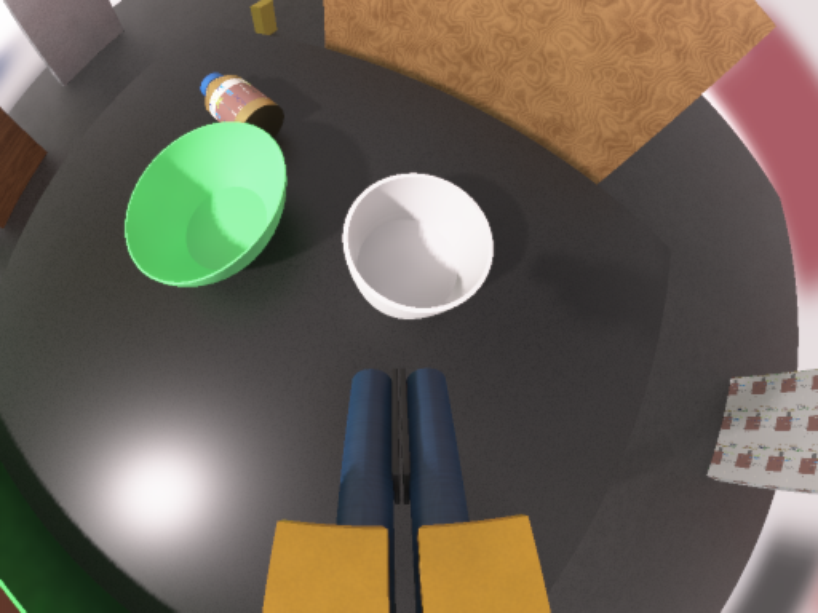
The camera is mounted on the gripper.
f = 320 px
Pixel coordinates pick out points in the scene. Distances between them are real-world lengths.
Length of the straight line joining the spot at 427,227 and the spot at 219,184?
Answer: 19.8 centimeters.
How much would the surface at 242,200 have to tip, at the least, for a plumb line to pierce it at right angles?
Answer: 0°.
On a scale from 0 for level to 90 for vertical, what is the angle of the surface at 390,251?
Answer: 0°.
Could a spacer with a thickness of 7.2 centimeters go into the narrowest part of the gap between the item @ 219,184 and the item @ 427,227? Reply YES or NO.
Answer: NO.
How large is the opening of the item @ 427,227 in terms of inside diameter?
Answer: 9.5 centimeters.
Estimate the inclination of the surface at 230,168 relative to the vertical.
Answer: 34°.
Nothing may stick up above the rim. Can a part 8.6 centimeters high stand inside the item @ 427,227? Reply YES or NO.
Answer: NO.
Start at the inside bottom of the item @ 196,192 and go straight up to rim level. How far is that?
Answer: 5.9 centimeters.
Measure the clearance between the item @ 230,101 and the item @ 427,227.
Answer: 14.0 centimeters.
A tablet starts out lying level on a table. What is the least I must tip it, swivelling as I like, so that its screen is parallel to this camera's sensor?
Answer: 14°.
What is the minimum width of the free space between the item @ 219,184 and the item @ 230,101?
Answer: 1.5 centimeters.
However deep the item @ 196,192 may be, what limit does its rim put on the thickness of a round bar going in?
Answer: 13.7 centimeters.
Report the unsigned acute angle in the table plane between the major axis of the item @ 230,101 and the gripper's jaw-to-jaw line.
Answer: 45°.
